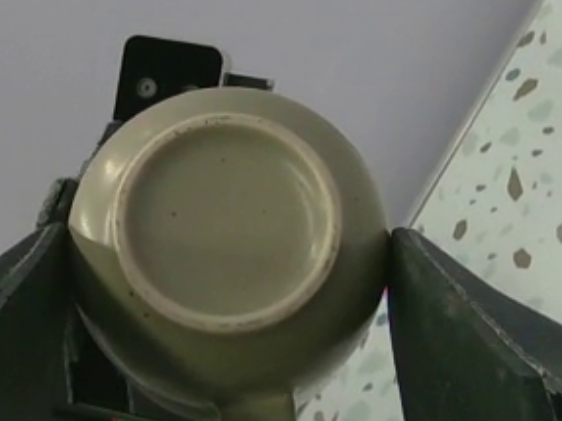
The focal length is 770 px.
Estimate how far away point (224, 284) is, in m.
0.13
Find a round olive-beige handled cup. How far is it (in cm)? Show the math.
Pixel: (228, 222)
Endpoints: (134, 381), (374, 186)
Span in pixels = √((374 − 134)² + (381 − 186)²) = 309 px
Actual span ≈ 5.5 cm
Depth = focal length × actual span ÷ span in pixels = 770 × 5.5 ÷ 309 = 13.7 cm
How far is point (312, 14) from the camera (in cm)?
68.2
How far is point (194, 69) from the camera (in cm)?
30.0
